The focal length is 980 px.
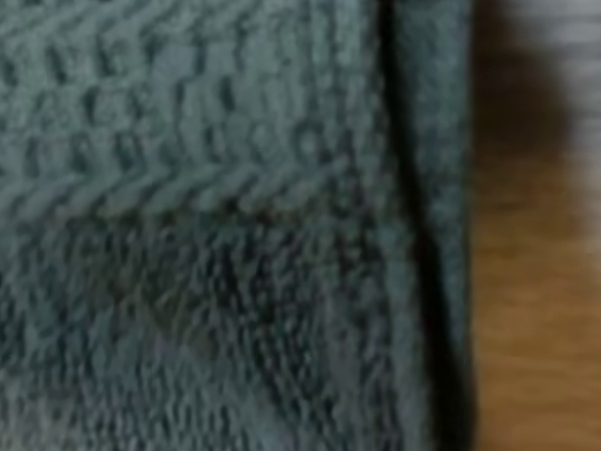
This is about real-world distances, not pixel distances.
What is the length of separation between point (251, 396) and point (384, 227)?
3.8cm

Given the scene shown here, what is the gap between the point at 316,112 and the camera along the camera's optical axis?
11.8 centimetres

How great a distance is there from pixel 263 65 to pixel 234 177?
0.051ft

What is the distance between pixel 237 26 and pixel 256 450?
64 mm

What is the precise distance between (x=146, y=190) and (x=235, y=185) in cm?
1.3

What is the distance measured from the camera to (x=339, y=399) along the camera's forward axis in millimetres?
135

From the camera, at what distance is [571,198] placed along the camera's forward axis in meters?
0.12

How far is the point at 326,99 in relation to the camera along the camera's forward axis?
11.7 centimetres

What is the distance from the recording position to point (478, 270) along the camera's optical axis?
125 mm

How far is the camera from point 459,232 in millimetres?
117

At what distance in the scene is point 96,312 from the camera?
0.15m

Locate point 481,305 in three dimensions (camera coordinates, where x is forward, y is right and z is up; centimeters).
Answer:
(12.7, 2.4, -1.0)

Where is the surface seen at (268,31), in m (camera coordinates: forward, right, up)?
(0.118, -0.004, 0.023)

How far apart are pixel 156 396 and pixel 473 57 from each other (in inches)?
2.83

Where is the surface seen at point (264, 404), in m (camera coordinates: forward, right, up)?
(0.144, -0.005, -0.026)

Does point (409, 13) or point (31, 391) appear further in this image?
point (31, 391)

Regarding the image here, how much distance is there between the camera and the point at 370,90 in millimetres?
115

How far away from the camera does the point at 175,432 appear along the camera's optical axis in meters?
0.15

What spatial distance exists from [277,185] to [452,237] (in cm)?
2.3
